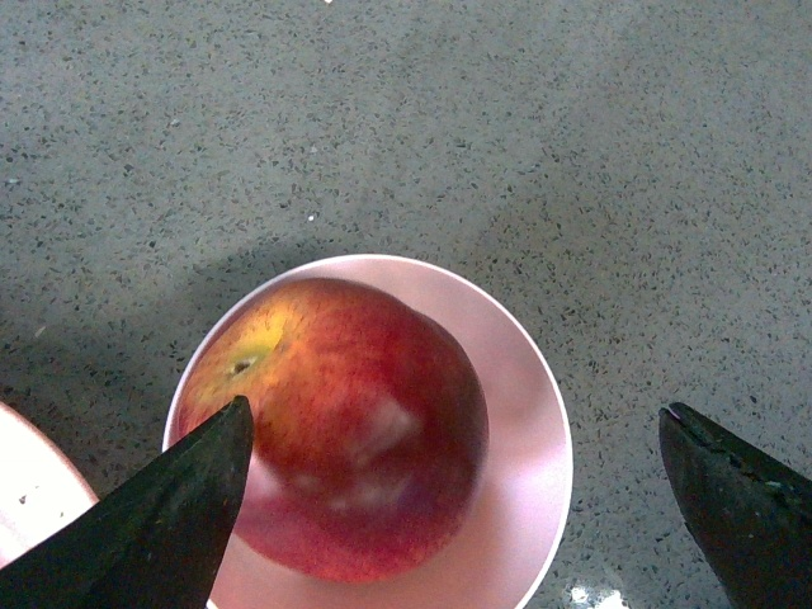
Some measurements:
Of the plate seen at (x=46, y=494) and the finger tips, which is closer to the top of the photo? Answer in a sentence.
The finger tips are nearer the top of the photo than the plate seen at (x=46, y=494).

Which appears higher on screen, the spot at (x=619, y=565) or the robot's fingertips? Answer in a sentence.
The robot's fingertips are higher in the picture.

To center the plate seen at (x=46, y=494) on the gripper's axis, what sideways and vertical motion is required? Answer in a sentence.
To center the plate seen at (x=46, y=494) on the tool axis, the gripper moves 4.6 in left and 2.1 in down.

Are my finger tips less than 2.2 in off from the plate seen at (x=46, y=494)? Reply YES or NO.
NO.

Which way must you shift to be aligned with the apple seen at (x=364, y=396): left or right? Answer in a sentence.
Measured against the claw, the apple seen at (x=364, y=396) lies left.

